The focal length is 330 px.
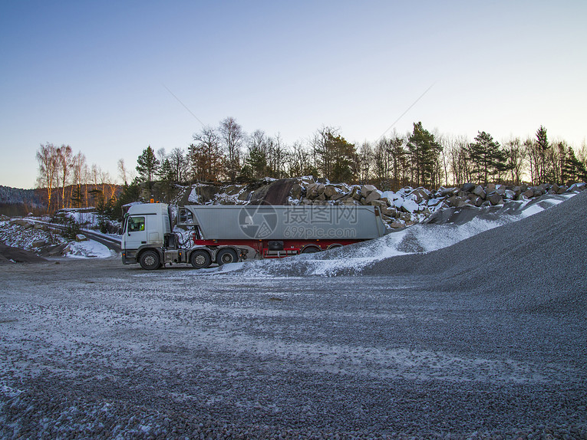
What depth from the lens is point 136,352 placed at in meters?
4.10

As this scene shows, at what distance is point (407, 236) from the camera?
50.3 ft

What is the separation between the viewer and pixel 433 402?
2.78 metres

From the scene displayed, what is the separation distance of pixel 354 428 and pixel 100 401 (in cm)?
213

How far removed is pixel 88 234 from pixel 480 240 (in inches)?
1748

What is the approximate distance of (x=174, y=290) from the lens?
8.89m

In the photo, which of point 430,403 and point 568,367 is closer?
point 430,403

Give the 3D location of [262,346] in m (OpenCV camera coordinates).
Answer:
(-0.39, 1.63, 4.26)

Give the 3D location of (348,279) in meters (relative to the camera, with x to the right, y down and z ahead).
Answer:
(1.81, 1.95, 10.85)

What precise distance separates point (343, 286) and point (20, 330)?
7.00 m

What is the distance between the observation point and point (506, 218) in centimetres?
1663

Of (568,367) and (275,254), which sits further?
(275,254)

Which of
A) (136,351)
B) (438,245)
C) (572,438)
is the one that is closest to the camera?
(572,438)

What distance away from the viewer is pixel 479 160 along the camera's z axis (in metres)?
42.1

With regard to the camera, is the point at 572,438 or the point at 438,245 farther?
the point at 438,245

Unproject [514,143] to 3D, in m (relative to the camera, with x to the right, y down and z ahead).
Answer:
(35.85, -12.37, 53.39)

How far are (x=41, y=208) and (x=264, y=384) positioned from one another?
295ft

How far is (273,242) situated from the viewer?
55.8 ft

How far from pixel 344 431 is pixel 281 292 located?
6.18 meters

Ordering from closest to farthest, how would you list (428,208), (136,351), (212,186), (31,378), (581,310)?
(31,378), (136,351), (581,310), (428,208), (212,186)

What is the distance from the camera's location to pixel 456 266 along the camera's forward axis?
10.3 metres

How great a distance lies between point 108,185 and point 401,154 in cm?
6898

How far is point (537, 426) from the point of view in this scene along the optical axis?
2383mm
